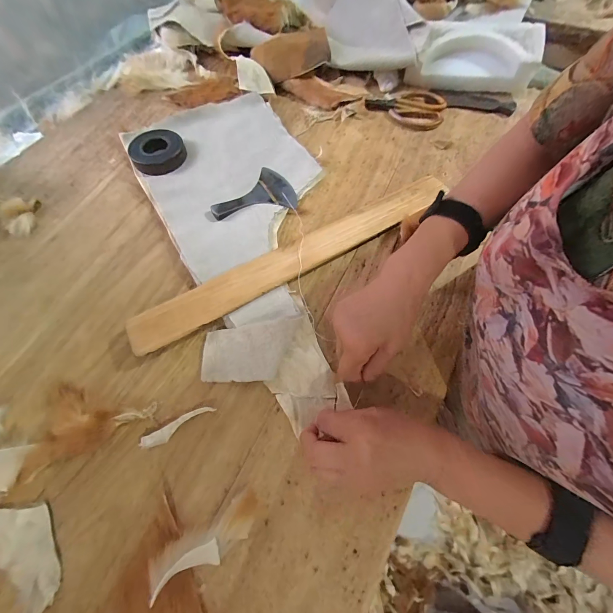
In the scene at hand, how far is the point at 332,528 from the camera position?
0.288 metres

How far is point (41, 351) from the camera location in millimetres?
376

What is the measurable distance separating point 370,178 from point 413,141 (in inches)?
5.14

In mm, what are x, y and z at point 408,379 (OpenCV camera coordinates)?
(119, 85, 352)

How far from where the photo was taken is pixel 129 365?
1.210ft

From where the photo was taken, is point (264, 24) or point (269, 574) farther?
point (264, 24)

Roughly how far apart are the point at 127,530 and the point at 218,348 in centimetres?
19.6

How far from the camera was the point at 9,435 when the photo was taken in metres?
0.325

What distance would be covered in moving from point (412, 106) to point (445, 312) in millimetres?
446

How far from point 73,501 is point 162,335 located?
18.3 centimetres

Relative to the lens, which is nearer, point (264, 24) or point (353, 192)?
point (353, 192)

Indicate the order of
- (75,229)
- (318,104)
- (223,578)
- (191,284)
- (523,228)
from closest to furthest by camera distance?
1. (523,228)
2. (223,578)
3. (191,284)
4. (75,229)
5. (318,104)

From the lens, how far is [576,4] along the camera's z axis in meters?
0.651

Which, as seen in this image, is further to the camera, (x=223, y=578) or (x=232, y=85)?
(x=232, y=85)

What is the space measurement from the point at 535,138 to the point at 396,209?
197 mm

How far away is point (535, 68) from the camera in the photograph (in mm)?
564

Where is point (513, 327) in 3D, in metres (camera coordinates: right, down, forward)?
(0.163, 0.017, 0.239)

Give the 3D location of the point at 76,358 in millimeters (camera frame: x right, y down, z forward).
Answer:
(-282, 65, 372)

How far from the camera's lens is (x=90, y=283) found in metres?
0.426

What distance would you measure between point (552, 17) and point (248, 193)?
768 millimetres

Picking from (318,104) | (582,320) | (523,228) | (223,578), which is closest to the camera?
(582,320)

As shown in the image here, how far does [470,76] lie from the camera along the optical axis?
1.944 ft

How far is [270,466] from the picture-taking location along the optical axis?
31.8 cm
